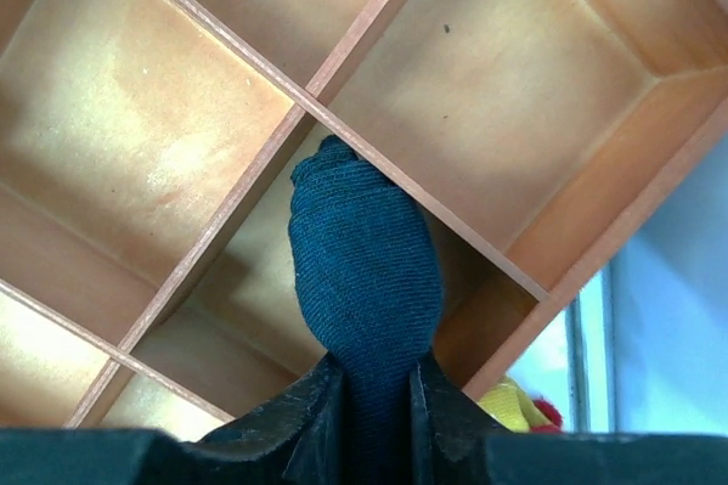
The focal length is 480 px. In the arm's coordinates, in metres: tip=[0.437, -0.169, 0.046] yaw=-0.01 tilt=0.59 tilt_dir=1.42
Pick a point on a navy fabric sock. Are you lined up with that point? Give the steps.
Navy fabric sock: at (366, 261)
Going straight down, the gripper lands at: (381, 348)
Gap right in the image ≈ -0.004 m
Gap up in the image ≈ 0.031 m
Image right, in the arm's axes = (cos(yaw), sin(yaw)) = (cos(-0.01), sin(-0.01)) = (1.000, -0.010)
Image up, in the arm's axes = (-sin(yaw), cos(yaw)) = (0.010, 1.000)
Move = gap right * image right + gap up * image up = -0.004 * (1.000, -0.010) + 0.031 * (0.010, 1.000) = (-0.004, 0.031) m
New position = tip + move = (0.437, -0.169) + (-0.004, 0.031) = (0.433, -0.138) m
Length of the move = sqrt((-0.004)^2 + 0.031^2) = 0.031 m
Lined up (within 0.02 m)? 0.031 >= 0.02, so no
